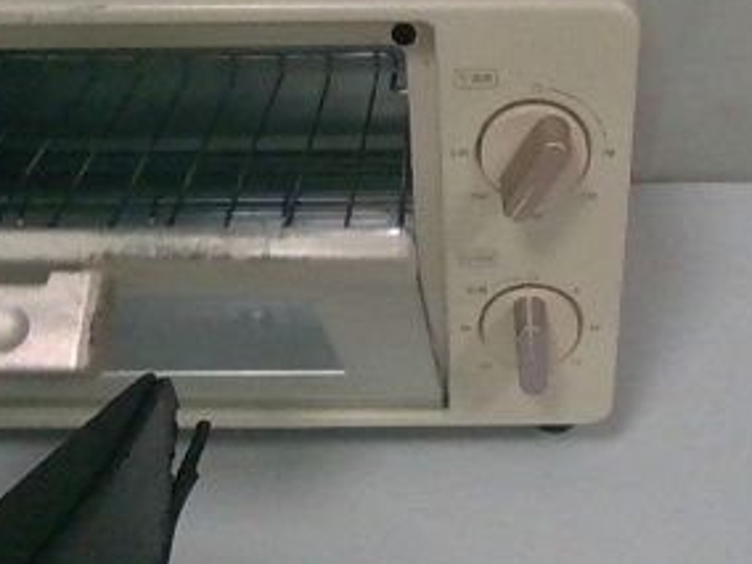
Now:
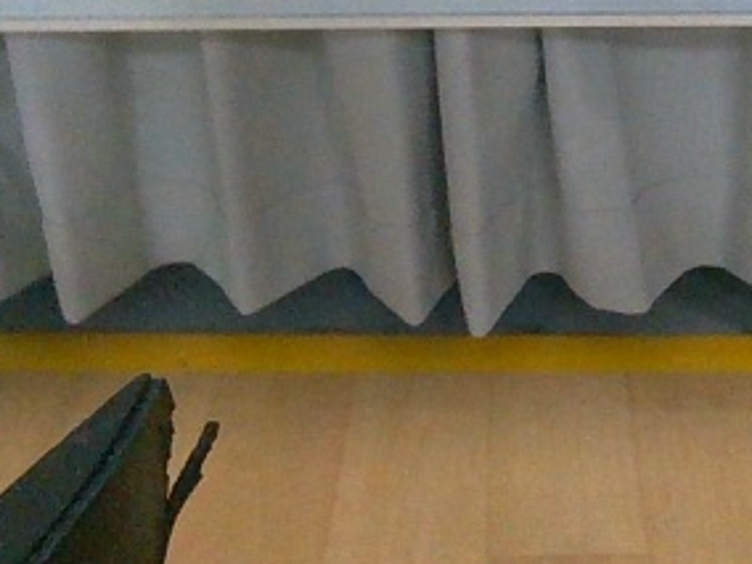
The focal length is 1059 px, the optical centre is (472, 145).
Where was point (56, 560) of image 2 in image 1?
on the gripper
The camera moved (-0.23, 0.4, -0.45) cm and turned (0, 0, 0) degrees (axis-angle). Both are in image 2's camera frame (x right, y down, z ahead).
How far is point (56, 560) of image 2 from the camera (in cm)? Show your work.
Same point in image 1: it moves with the camera, so can't triangulate
Depth by eye ≈ 7.6 cm
